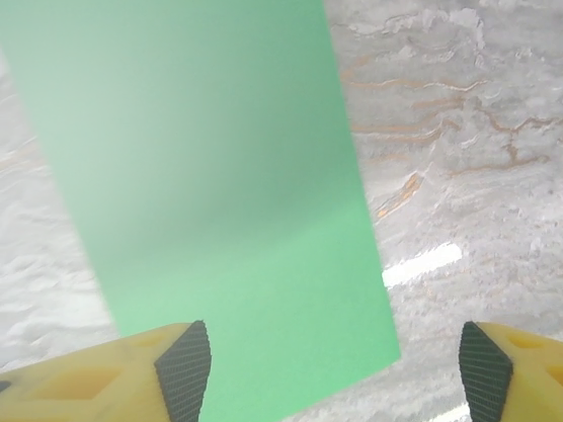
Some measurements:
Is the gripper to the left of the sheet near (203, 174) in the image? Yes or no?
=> no
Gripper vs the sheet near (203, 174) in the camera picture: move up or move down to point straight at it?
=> up
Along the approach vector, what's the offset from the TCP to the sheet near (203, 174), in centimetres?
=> 6.7 centimetres
